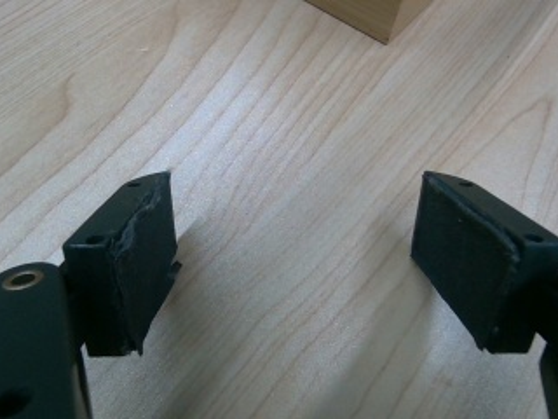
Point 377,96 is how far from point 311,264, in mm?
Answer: 64mm
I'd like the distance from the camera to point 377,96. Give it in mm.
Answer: 130mm
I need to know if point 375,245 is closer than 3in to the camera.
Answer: no
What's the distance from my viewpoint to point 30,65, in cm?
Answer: 13.2cm
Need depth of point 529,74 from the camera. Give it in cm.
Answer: 13.6cm
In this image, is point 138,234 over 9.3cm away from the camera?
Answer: no
